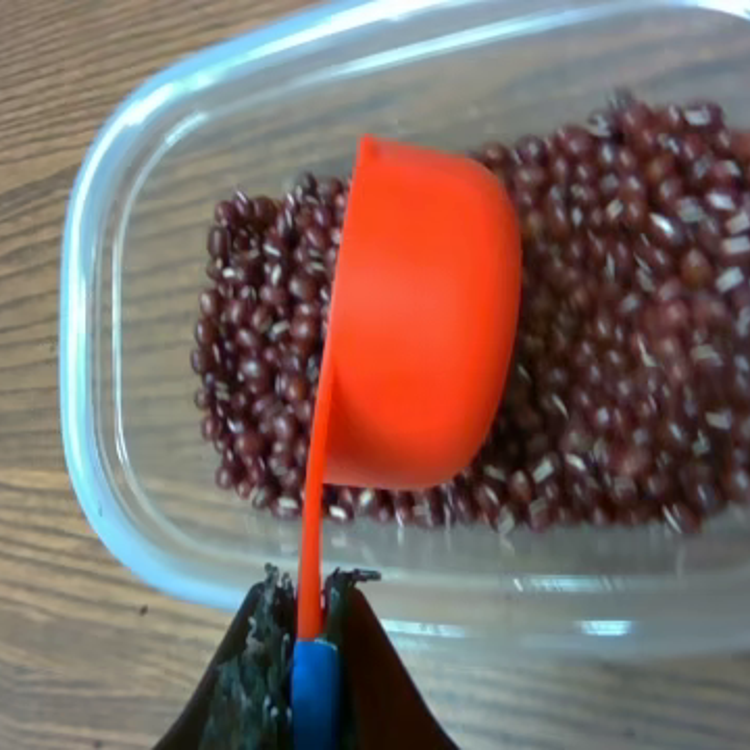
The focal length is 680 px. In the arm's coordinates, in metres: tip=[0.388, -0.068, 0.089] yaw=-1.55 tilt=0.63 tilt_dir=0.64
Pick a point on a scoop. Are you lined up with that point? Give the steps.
Scoop: pixel (426, 292)
Where the gripper would land if lowered vertically: (465, 526)
Error right in the picture ≈ 0.012 m (measured in the arm's xy plane; from this camera angle, the point appears left of the landing spot)
Error up in the picture ≈ 0.048 m
Picture right, in the arm's axes = (cos(yaw), sin(yaw)) = (cos(-1.55), sin(-1.55)) = (0.021, -1.000)
Picture up, in the arm's axes = (-sin(yaw), cos(yaw)) = (1.000, 0.021)
Move = error right × picture right + error up × picture up = 0.012 × (0.021, -1.000) + 0.048 × (1.000, 0.021) = (0.048, -0.011) m
Target = tip + move = (0.388, -0.068) + (0.048, -0.011) = (0.436, -0.079) m
Distance to move = √(0.048² + (-0.011)²) = 0.049 m
Lined up (within 0.02 m)? 0.049 ≥ 0.02, so no
